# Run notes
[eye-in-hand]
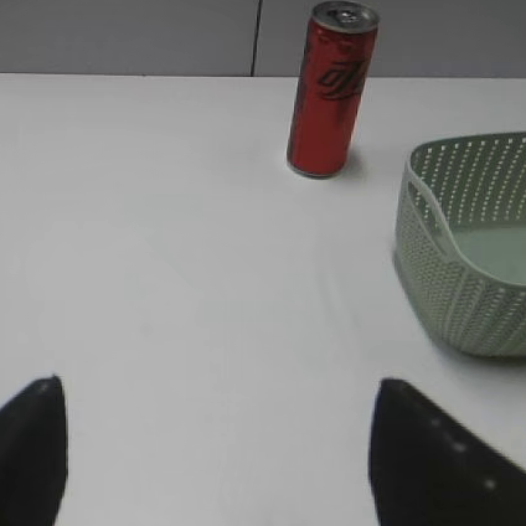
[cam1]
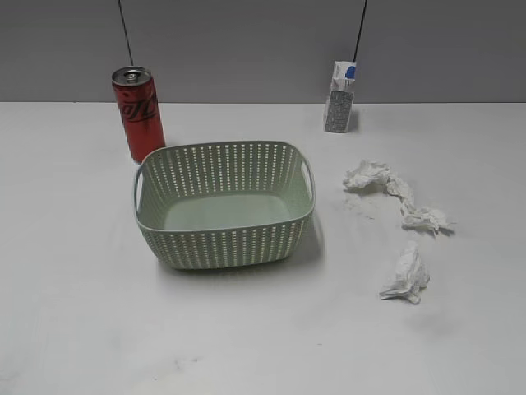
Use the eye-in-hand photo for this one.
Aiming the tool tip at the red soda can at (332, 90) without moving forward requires 10.0 centimeters to the right and 2.3 centimeters up.
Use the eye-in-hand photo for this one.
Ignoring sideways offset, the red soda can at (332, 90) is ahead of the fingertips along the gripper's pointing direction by 41.6 centimeters.
